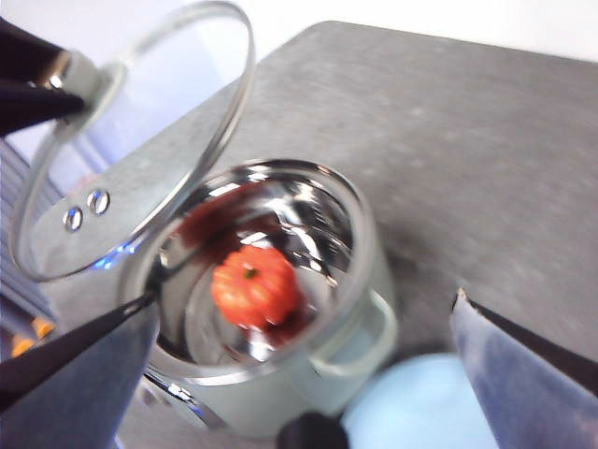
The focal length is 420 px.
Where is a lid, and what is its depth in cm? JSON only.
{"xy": [148, 178], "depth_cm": 70.8}
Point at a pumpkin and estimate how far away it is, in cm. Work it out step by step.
Pixel: (254, 282)
Edge pixels: (215, 300), (294, 275)
Size in the image = √((294 − 215)² + (300 − 275)²) = 83 px
Physical size ≈ 7.6 cm
Depth = focal length × physical size / size in the image = 420 × 7.6 / 83 = 38.5 cm
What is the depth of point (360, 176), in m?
0.591
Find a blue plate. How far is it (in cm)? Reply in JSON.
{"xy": [420, 404], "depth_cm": 5.5}
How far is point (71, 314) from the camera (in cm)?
56.1
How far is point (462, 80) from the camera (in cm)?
66.8
